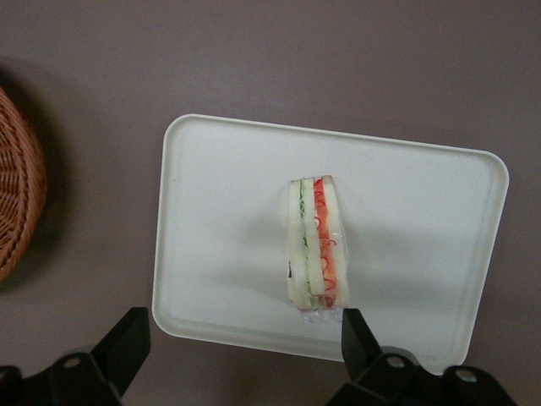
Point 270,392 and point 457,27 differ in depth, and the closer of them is point 457,27.
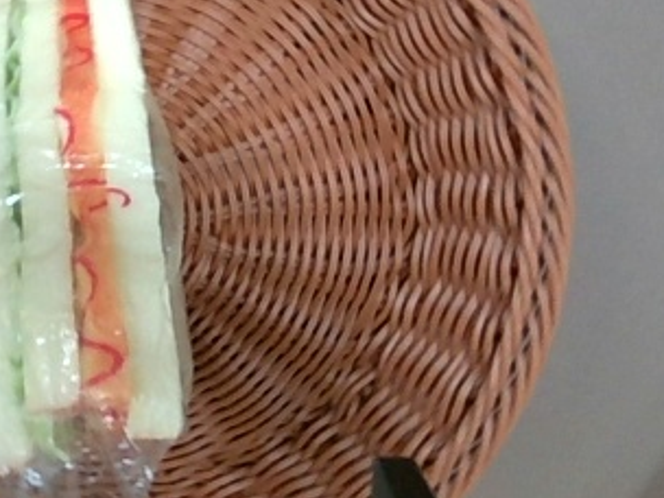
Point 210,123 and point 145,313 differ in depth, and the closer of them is point 145,313.
